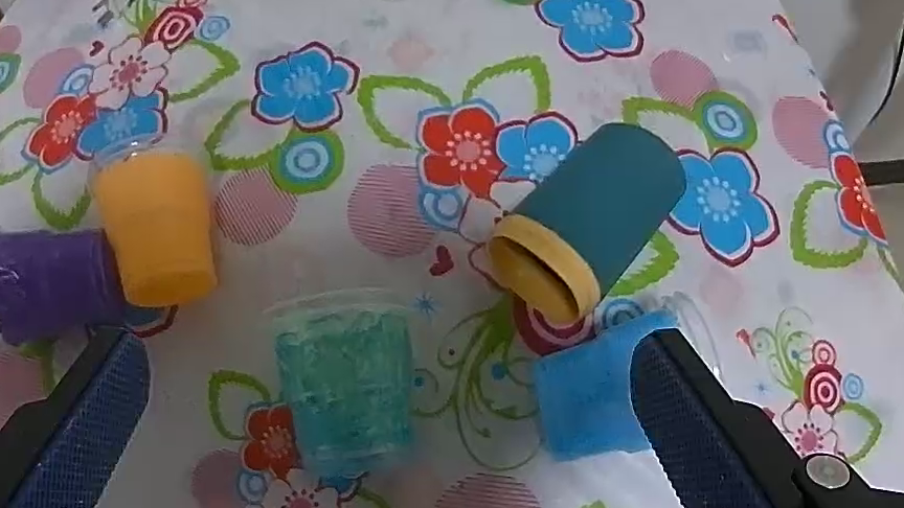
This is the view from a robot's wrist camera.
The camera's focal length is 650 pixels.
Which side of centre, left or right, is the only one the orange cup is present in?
Left
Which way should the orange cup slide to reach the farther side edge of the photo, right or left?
Right
